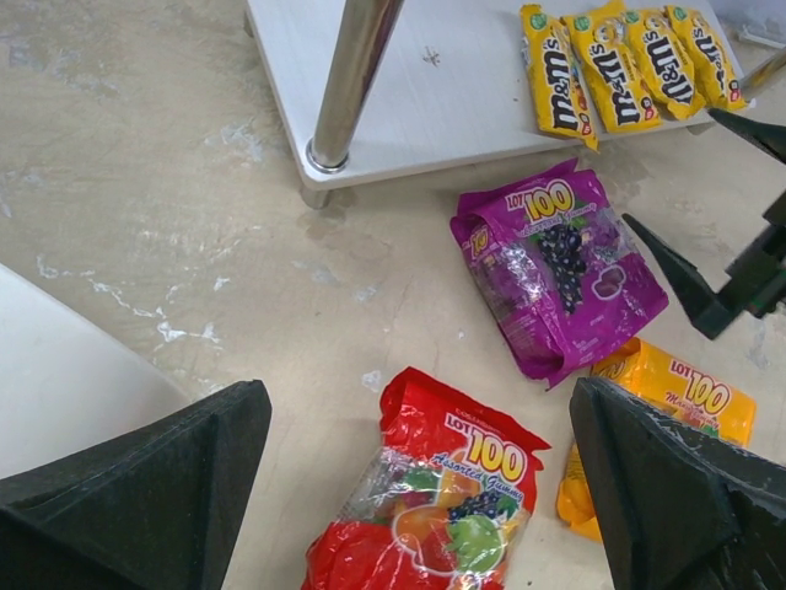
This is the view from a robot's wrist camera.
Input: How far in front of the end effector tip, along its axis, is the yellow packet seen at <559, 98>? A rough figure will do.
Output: Around 327mm.
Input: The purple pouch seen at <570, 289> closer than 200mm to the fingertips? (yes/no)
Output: No.
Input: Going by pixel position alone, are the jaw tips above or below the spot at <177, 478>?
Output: Above.
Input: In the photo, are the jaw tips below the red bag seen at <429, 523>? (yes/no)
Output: No.
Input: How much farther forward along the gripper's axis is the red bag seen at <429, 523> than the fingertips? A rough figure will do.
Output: Around 37mm.
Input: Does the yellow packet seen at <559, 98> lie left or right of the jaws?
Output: Right.
